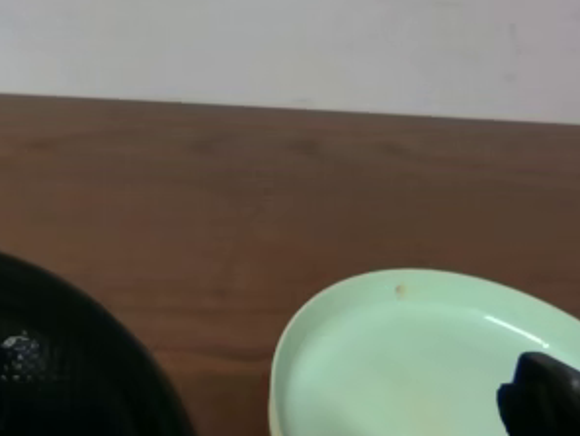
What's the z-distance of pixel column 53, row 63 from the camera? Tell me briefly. Depth: 56 cm.
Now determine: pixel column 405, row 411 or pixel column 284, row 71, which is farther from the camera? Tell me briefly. Pixel column 284, row 71, I'd say.
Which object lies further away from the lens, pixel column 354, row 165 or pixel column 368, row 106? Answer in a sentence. Pixel column 368, row 106 is more distant.
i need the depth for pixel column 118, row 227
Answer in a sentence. The camera is 42 cm from pixel column 118, row 227.
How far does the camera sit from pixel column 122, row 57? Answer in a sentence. That's 57 cm.
